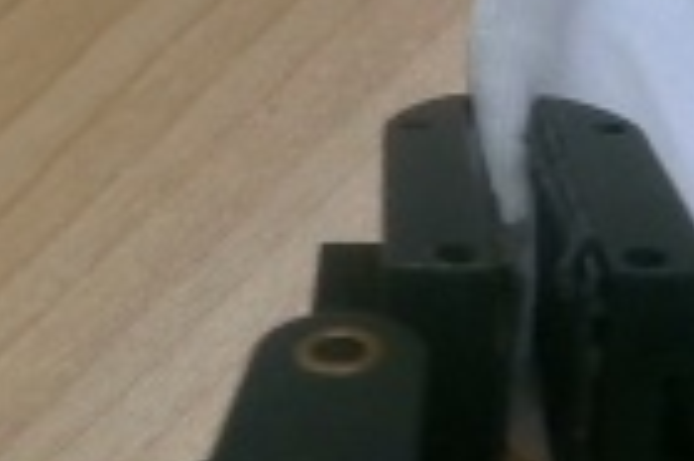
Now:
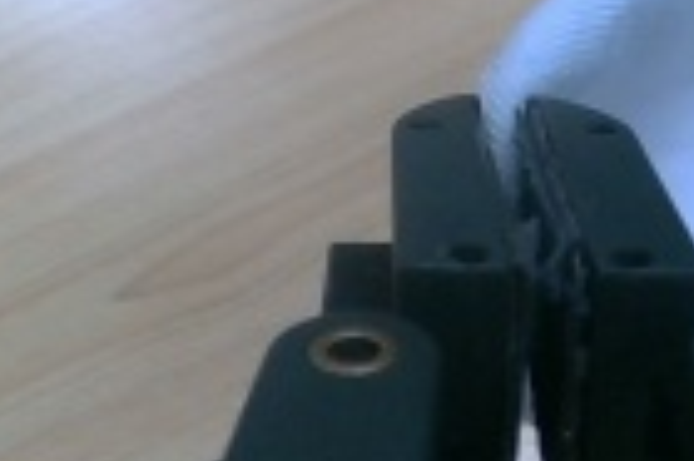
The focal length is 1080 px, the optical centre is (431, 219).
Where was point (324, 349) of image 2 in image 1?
on the gripper
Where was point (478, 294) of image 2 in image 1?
on the gripper
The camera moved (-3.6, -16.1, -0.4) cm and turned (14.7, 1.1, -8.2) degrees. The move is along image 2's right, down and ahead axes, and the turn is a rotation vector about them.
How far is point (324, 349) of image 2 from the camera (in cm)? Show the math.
Same point in image 1: it moves with the camera, so can't triangulate
Depth by eye ≈ 7.8 cm
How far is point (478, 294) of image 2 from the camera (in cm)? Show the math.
Same point in image 1: it moves with the camera, so can't triangulate
Depth by eye ≈ 8.4 cm
